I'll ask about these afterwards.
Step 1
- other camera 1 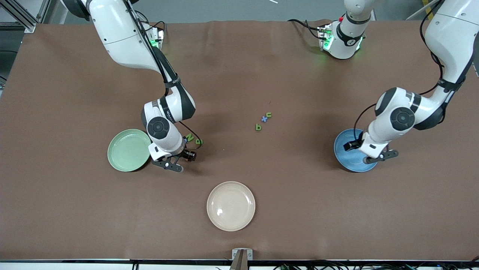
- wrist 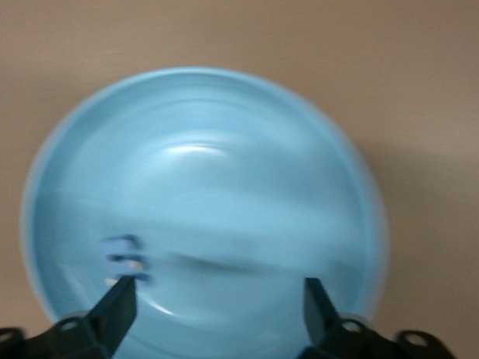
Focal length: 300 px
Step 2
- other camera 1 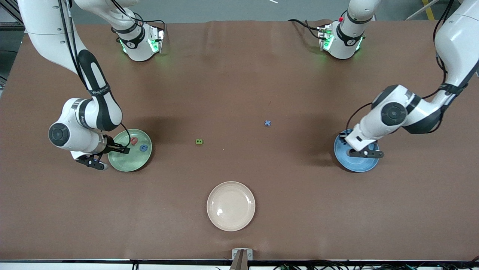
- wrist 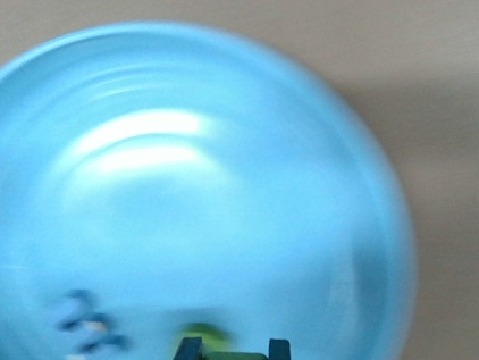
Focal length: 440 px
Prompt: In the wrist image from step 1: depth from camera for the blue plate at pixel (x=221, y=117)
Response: 17.1 cm

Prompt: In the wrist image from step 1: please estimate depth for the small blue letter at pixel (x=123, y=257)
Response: 18.8 cm

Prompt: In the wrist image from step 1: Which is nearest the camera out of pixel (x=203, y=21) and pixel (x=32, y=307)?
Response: Pixel (x=203, y=21)

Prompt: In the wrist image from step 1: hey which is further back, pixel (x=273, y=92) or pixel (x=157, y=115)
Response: Pixel (x=157, y=115)

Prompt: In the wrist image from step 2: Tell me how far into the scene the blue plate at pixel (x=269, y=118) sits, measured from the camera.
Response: 18.0 cm

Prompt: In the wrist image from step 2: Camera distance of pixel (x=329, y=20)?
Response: 18.1 cm

